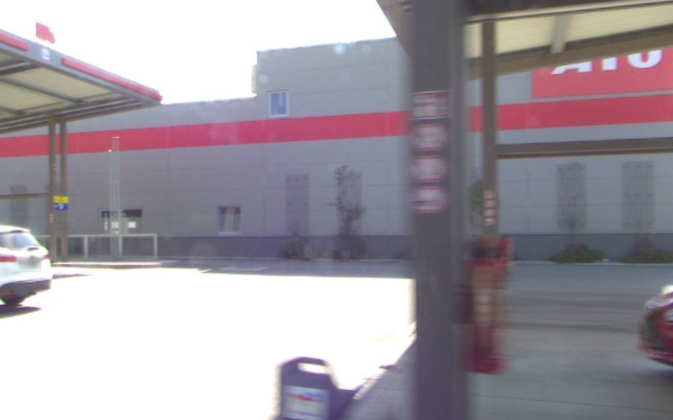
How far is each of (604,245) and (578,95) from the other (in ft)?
18.8

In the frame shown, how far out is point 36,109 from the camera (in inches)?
1057

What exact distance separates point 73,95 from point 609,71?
67.3 feet

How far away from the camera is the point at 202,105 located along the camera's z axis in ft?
105

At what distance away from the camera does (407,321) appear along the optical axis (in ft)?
39.0

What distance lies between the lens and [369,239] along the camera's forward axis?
98.4ft

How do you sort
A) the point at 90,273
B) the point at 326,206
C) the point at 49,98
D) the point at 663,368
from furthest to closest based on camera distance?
the point at 326,206
the point at 49,98
the point at 90,273
the point at 663,368

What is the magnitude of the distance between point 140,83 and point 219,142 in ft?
23.3

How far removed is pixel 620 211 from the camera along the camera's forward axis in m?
27.9

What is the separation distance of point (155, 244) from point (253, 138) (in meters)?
6.88

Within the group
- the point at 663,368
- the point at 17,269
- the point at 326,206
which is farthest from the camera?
the point at 326,206

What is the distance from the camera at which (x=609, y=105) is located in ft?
92.1

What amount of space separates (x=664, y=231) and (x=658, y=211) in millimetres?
768

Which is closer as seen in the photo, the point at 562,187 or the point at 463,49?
the point at 463,49

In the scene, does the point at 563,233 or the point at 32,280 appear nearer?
the point at 32,280

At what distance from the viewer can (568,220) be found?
28.3 metres

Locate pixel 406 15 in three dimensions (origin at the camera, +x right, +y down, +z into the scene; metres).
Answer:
(0.26, -0.70, 2.65)

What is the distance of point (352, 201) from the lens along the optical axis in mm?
30350

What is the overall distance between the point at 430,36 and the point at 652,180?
27520 millimetres

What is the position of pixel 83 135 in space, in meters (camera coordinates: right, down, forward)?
(-12.58, -3.57, 33.67)

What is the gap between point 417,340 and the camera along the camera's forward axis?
963cm

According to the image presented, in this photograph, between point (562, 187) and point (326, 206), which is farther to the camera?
point (326, 206)

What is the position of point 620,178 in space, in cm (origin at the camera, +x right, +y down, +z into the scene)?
(1083, -114, 2790)
